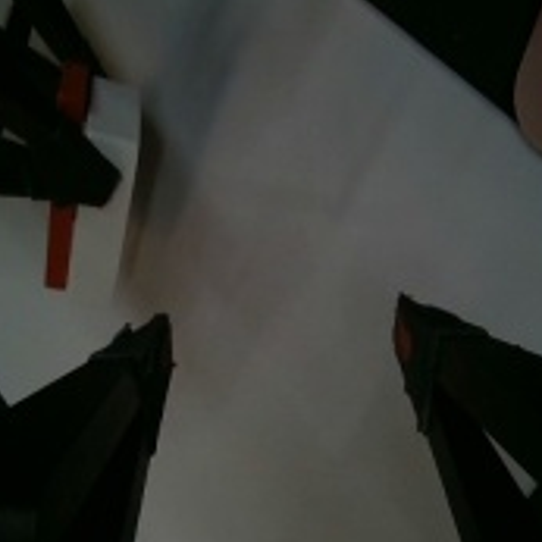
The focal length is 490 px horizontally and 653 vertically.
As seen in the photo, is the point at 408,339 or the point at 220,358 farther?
the point at 220,358

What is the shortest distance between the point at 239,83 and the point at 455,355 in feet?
0.509

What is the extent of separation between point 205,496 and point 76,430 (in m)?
0.182

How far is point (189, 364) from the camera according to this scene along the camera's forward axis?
0.253 meters

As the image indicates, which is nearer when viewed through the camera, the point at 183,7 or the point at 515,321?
the point at 515,321

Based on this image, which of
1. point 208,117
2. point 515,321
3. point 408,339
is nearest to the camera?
point 408,339

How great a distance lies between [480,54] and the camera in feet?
0.618

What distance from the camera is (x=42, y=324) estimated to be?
29.9 centimetres

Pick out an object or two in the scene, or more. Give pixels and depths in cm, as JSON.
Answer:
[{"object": "board", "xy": [296, 186], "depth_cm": 22.2}]

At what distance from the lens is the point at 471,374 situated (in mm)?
104

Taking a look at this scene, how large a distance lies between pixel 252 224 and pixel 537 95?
122mm

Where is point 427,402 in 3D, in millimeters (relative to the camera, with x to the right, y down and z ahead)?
(40, 25, 127)

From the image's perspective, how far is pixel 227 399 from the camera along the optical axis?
0.245 metres

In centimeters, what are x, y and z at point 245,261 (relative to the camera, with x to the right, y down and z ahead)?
(-1.2, -0.3, 23.5)

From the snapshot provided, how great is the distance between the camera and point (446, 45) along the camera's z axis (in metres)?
0.193

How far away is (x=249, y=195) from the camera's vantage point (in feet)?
0.762

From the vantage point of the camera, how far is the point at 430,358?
0.123 m

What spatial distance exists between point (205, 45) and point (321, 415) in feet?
0.468
